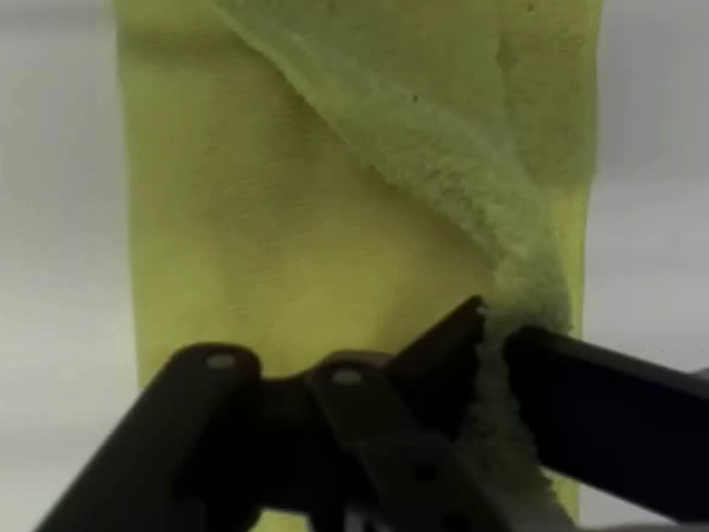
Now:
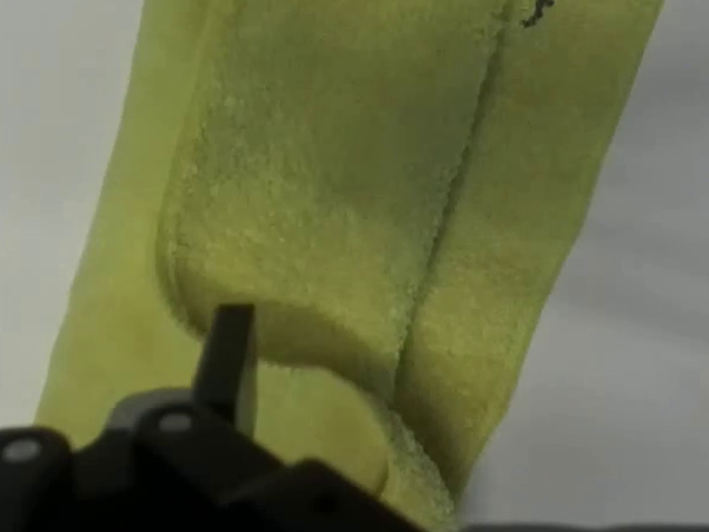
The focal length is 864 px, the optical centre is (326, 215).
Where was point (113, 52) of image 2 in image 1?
out of view
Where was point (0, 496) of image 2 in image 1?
on the gripper
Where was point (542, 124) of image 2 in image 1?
out of view
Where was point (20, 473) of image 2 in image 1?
on the gripper
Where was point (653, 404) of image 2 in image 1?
out of view
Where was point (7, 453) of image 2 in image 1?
on the gripper
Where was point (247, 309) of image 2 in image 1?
on the gripper
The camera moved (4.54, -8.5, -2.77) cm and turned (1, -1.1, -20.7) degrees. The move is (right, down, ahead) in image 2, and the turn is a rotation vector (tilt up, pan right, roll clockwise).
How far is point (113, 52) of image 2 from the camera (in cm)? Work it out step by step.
In image 1: out of view, so can't triangulate
Depth ~ 24.5 cm
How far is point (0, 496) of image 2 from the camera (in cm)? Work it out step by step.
In image 1: it moves with the camera, so can't triangulate
Depth ~ 9.8 cm
